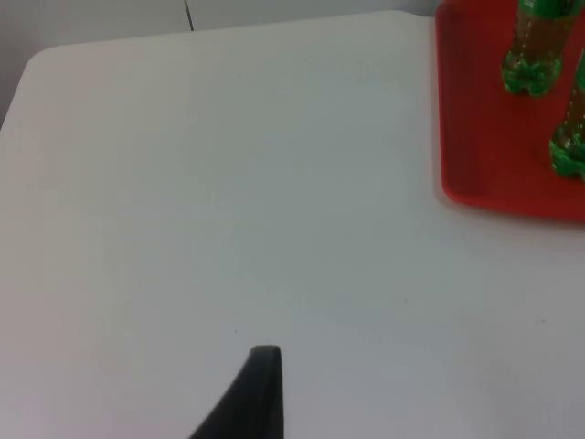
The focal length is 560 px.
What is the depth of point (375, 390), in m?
0.412
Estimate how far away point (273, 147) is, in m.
0.587
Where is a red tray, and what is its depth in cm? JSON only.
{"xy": [496, 132], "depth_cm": 57.5}
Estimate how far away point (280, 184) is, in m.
0.552
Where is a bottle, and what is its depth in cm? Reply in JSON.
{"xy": [533, 61], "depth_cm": 57.6}
